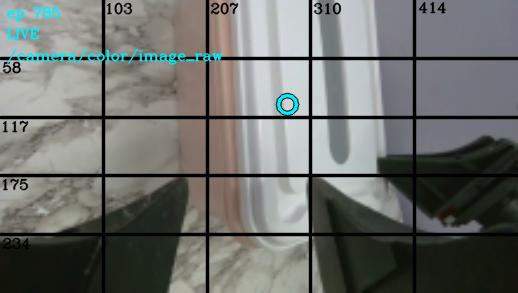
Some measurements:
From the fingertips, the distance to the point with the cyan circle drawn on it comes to 8.8 cm.
